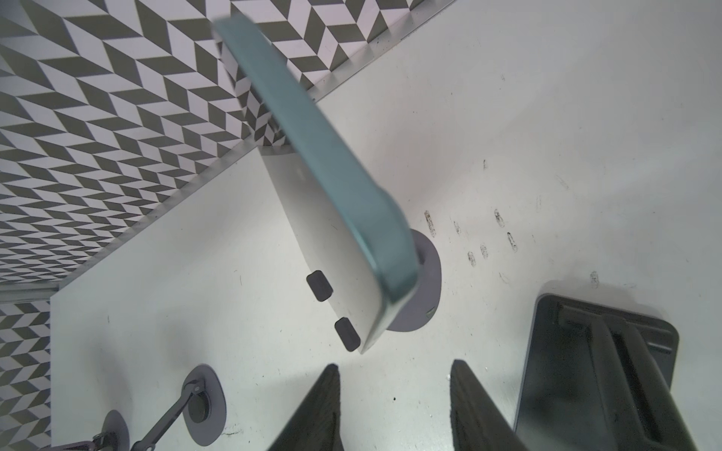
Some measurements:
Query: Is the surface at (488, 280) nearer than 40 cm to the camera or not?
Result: yes
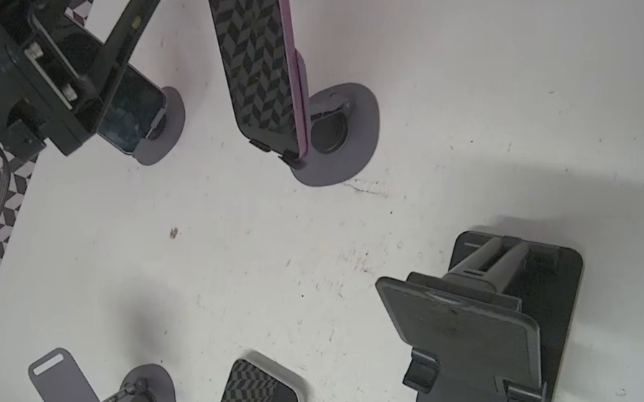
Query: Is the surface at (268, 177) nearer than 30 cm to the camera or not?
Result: no
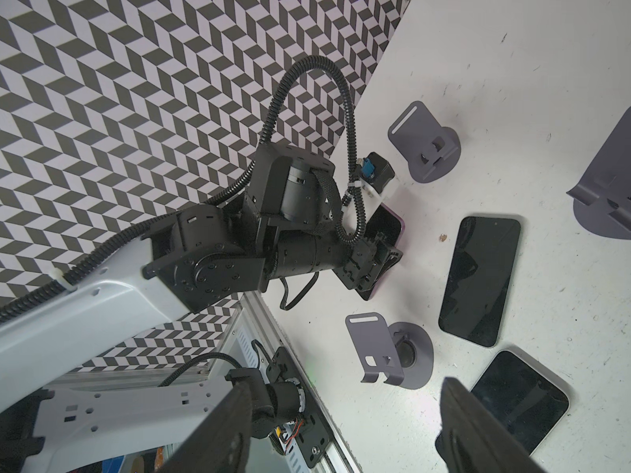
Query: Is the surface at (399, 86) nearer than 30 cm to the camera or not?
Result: no
